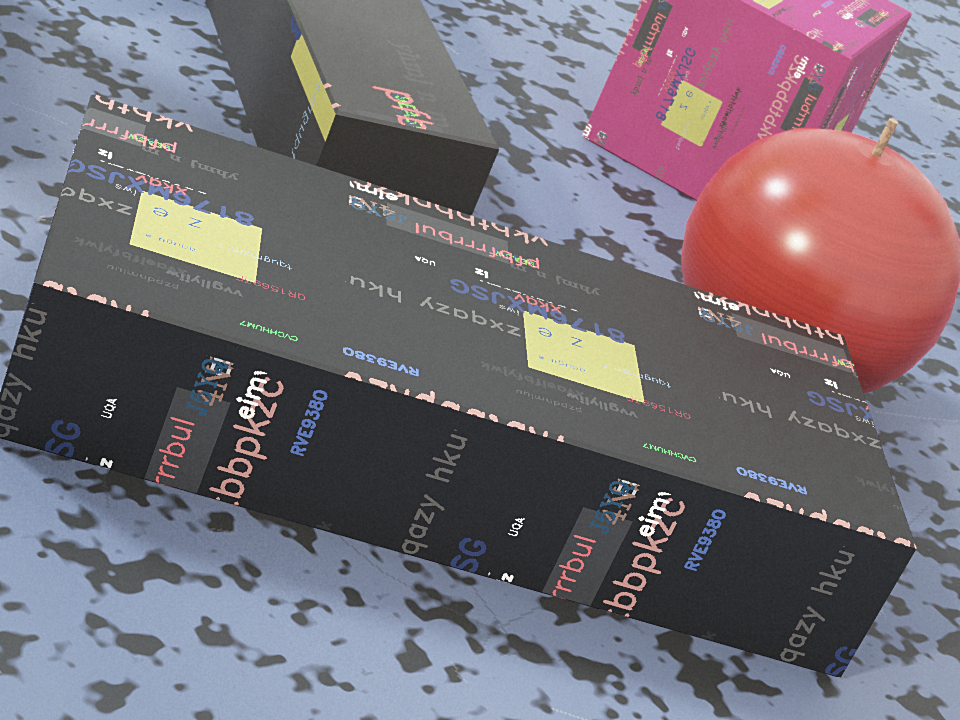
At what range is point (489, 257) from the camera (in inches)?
19.47

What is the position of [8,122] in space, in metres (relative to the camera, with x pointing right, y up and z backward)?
(-0.120, 0.060, -0.548)

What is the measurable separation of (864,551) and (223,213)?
6.10 inches

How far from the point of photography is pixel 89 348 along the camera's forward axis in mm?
424

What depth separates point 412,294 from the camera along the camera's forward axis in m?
0.466

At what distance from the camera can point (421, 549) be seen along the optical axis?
0.452 meters

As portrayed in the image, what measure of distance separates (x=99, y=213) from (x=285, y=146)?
12.3cm

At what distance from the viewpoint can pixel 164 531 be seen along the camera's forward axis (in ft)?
1.411

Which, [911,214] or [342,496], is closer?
[342,496]

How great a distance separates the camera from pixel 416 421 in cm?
43.6

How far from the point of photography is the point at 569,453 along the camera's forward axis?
1.446 feet

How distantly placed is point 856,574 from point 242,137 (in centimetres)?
22.2

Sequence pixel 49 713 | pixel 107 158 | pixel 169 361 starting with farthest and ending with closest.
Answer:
pixel 107 158
pixel 169 361
pixel 49 713

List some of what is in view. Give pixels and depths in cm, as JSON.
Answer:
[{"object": "box", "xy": [737, 78], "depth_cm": 64.7}]

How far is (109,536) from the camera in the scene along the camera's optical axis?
0.422 m

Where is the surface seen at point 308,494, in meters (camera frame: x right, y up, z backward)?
(-0.035, -0.028, -0.444)

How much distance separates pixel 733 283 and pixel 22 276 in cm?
17.9

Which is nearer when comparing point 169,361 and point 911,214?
point 169,361
